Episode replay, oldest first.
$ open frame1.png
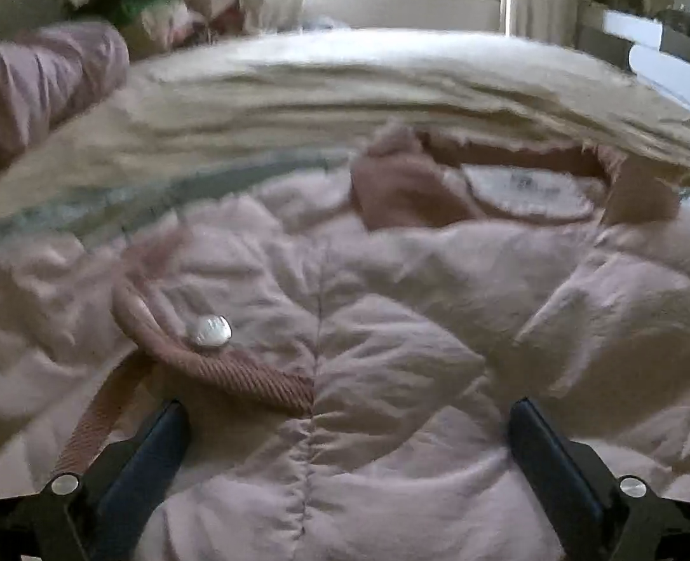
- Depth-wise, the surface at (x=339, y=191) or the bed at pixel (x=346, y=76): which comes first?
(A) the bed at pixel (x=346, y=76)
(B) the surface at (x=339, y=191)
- B
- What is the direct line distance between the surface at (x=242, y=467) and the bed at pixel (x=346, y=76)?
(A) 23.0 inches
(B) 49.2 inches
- A
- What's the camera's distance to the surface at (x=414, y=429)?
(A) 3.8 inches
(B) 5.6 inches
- A
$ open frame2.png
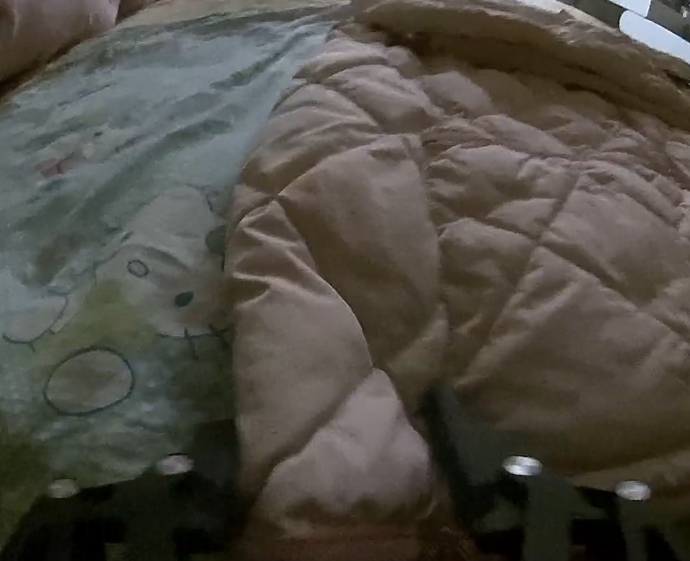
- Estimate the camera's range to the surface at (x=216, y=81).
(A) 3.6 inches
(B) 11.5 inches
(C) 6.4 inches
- B
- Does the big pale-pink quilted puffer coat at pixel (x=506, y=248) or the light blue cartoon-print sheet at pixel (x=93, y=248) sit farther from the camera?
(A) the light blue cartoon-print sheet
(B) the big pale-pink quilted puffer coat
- A
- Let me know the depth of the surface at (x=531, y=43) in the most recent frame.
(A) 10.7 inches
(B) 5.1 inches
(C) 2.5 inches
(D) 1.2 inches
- A
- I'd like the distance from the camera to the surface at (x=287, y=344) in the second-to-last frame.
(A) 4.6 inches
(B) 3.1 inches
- A
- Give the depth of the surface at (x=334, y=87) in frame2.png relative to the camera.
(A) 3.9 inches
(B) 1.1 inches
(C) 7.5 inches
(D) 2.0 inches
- C
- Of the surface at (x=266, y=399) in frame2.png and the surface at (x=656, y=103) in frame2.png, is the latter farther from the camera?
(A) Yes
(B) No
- A
